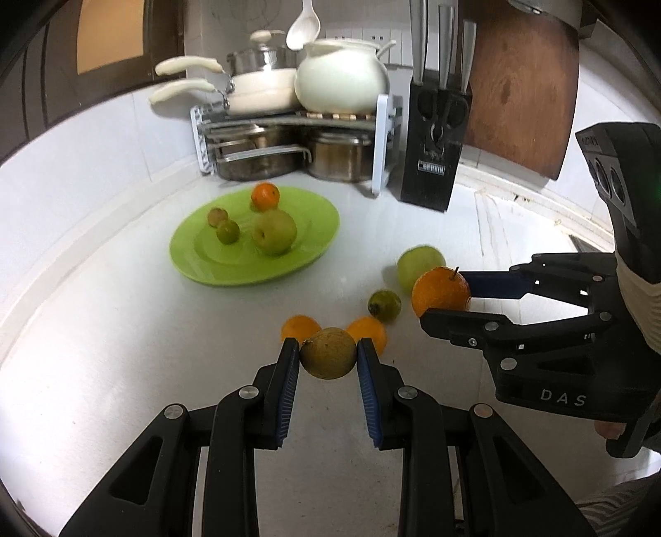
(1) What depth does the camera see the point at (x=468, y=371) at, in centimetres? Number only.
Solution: 17.7
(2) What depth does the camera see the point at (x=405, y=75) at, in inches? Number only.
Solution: 15.0
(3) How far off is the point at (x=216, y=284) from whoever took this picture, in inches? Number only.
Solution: 8.9
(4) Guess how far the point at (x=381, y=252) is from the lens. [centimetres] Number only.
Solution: 29.0
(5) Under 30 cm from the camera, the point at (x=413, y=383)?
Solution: yes
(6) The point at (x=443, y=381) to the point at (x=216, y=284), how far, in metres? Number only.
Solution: 0.217
